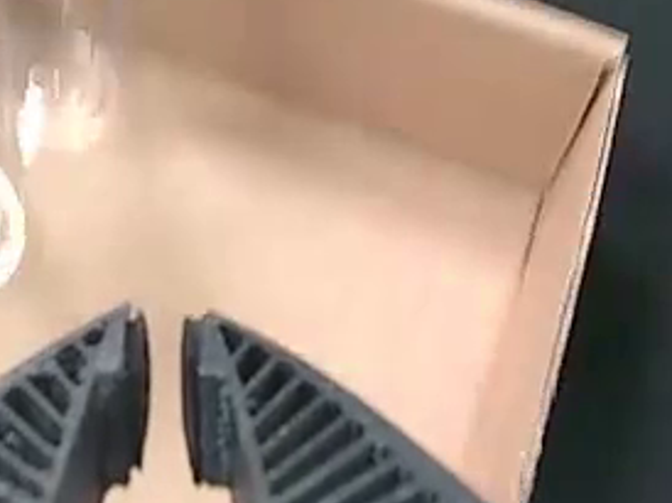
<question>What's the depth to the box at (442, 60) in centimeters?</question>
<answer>24.9 cm.</answer>
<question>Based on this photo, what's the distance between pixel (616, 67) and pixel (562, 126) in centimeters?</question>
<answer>2.4 cm.</answer>
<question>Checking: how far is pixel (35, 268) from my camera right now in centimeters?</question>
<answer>24.6 cm.</answer>
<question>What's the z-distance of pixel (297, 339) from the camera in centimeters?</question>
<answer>24.5 cm.</answer>
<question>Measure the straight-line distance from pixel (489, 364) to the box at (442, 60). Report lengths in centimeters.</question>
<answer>6.7 cm.</answer>
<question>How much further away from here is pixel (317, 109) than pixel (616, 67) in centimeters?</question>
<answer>4.4 cm.</answer>
